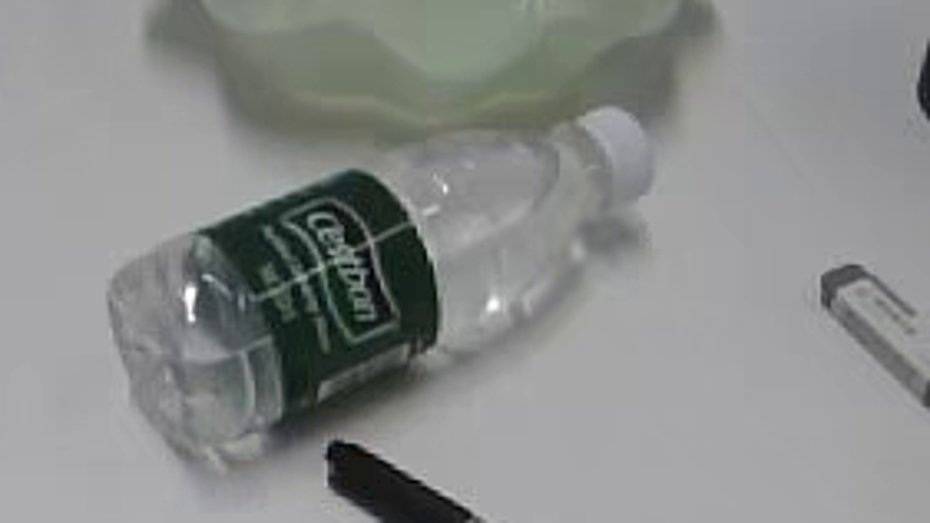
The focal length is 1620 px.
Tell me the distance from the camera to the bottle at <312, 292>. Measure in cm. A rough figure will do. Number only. 44
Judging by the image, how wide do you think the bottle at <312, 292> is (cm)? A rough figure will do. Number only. 5
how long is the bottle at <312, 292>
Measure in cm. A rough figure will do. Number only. 17
